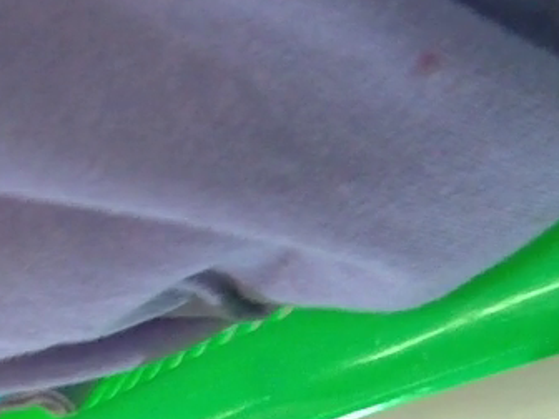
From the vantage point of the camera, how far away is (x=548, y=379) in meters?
0.191

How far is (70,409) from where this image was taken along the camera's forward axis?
14.3cm

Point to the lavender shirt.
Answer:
[208,88]

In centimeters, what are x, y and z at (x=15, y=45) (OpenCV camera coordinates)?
(-3.1, -1.9, 7.5)

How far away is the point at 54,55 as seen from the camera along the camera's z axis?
7.6 centimetres

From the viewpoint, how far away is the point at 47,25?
76 millimetres

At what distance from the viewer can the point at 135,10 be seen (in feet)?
0.248

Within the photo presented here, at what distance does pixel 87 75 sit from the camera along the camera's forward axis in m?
0.076

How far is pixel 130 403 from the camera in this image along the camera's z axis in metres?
0.137

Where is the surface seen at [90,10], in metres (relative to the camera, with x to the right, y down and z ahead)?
(-0.022, -0.023, 0.076)

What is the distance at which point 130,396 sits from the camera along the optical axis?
13.7cm
